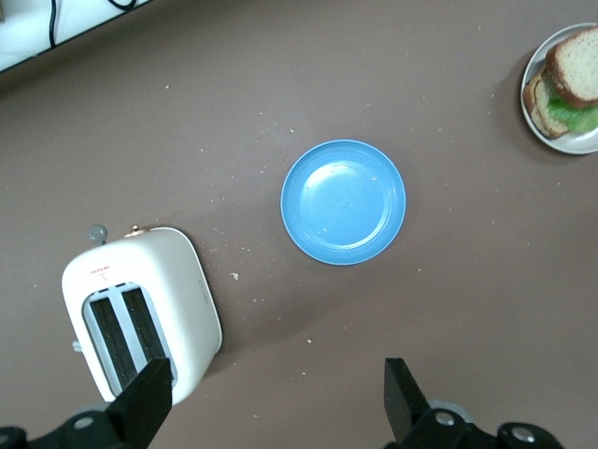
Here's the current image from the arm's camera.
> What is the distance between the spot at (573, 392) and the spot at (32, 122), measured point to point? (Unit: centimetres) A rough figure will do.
Around 102 cm
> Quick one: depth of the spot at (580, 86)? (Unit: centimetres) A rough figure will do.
Around 51 cm
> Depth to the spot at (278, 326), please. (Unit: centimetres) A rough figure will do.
Around 61 cm
